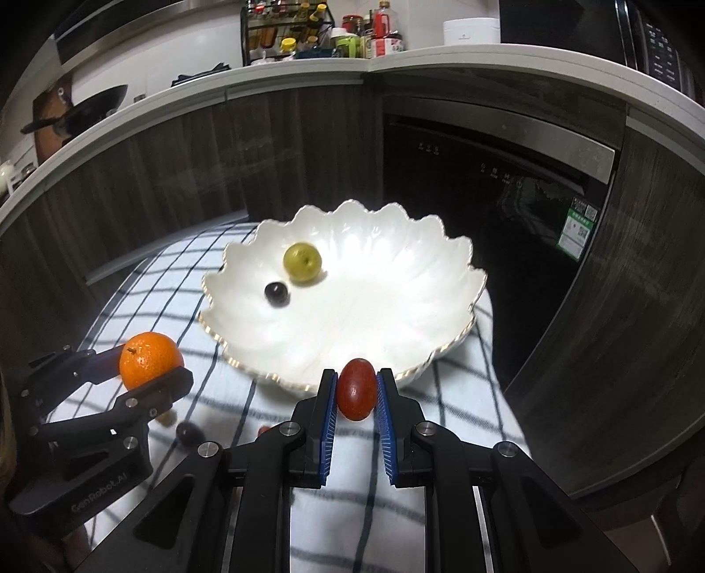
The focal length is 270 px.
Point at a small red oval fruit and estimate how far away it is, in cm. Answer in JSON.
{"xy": [356, 389], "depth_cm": 11.2}
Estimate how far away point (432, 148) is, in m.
0.503
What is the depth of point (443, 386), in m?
0.225
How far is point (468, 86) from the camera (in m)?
0.337
